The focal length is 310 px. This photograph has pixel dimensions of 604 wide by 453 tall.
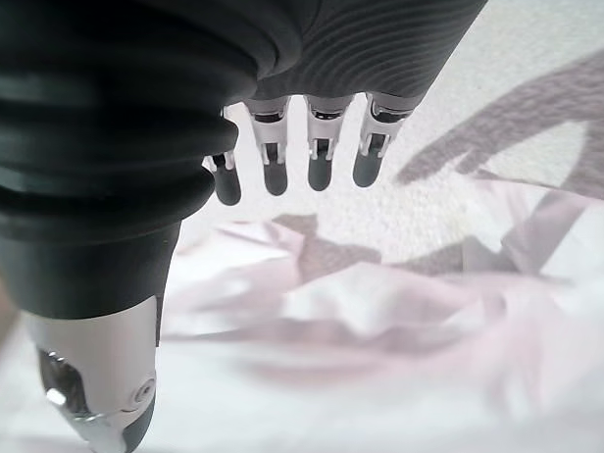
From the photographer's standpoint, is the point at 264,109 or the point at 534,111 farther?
the point at 534,111

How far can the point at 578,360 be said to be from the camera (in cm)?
11.6

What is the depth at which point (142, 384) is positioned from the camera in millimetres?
64

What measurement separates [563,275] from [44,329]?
6.76 inches

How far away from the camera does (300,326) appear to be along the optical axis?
0.665ft

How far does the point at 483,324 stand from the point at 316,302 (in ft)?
0.316

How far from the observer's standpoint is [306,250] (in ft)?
0.782

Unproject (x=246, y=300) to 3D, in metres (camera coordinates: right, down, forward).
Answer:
(-0.046, 0.061, 0.251)

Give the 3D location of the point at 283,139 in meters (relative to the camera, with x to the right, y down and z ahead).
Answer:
(-0.009, -0.040, 0.145)

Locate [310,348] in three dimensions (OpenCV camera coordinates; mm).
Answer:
(5, 75, 188)

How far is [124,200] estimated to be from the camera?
0.048 metres

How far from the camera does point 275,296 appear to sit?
23.2 cm

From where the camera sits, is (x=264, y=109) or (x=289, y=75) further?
(x=264, y=109)

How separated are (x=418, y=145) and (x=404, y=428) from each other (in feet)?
0.569

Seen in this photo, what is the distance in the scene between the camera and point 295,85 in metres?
0.105

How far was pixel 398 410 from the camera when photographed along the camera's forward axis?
0.465 ft

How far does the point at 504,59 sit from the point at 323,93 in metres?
0.176

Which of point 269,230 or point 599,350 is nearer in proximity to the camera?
point 599,350

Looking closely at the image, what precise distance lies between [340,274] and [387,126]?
0.331 ft

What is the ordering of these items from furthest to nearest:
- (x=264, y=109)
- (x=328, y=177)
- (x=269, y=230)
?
1. (x=269, y=230)
2. (x=328, y=177)
3. (x=264, y=109)

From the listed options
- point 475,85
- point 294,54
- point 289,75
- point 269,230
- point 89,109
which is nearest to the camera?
point 89,109

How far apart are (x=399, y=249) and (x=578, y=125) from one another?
104 mm

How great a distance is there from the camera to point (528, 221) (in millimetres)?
152
